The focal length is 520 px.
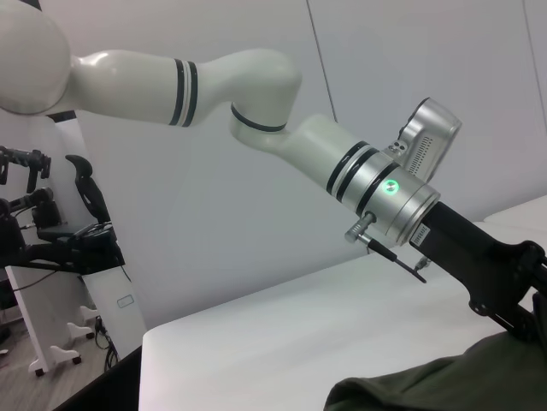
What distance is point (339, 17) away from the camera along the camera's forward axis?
869 mm

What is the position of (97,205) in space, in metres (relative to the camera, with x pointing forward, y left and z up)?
(4.311, 1.509, 0.019)

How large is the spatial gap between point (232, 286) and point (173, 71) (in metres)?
0.486

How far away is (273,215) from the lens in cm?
89.3

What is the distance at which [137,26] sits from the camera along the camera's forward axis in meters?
0.810

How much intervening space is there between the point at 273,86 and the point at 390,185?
0.147 m

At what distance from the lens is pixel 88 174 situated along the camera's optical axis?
14.831ft

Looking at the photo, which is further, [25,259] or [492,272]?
[25,259]

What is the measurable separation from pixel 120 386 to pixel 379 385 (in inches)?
17.38

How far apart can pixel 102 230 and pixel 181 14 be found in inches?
47.63

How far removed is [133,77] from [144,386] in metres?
0.361

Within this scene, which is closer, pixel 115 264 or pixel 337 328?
pixel 337 328

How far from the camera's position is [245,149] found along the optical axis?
2.846ft

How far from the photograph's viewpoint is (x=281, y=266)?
0.903 m

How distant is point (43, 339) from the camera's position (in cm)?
379.4

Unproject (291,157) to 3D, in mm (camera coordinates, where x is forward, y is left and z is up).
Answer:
(531, -12, 51)

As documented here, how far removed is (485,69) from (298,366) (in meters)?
0.675

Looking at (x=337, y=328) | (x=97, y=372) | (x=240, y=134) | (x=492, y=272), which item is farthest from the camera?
(x=97, y=372)

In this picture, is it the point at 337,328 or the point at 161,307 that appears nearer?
the point at 337,328

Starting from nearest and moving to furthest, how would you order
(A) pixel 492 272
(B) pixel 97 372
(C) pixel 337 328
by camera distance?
(A) pixel 492 272 < (C) pixel 337 328 < (B) pixel 97 372

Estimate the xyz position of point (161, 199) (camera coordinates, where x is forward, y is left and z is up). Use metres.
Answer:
(0.850, 0.192, 0.014)

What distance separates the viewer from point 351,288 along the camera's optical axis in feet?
2.496

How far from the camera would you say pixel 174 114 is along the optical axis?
48.7cm
